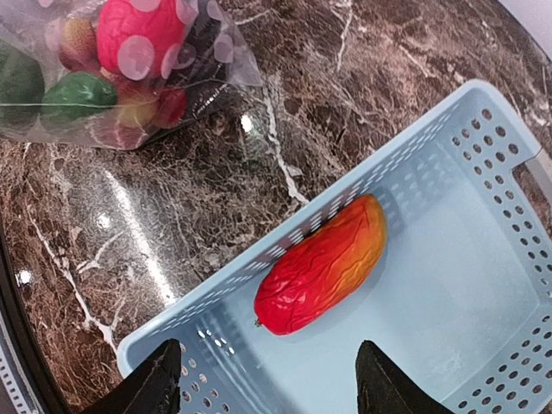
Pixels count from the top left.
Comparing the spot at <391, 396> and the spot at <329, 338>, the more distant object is the spot at <329, 338>.
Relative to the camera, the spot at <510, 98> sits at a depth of 0.22 m.
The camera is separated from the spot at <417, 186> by 0.22 m.
